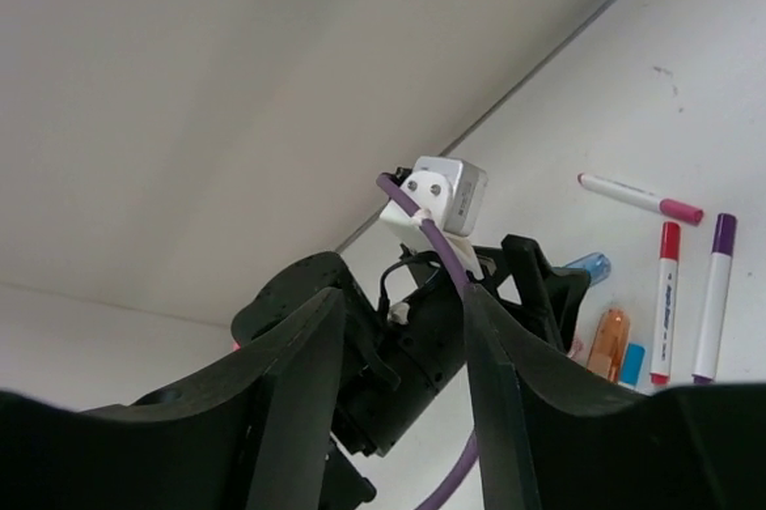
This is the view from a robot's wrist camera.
[request] How much more must the gripper move forward for its fingers to be level with the purple-capped pen @ (726, 222)?
[reply] 15.6 cm
[request] Which way should the end effector shift to line up with the purple-capped pen @ (726, 222), left or right?
[reply] right
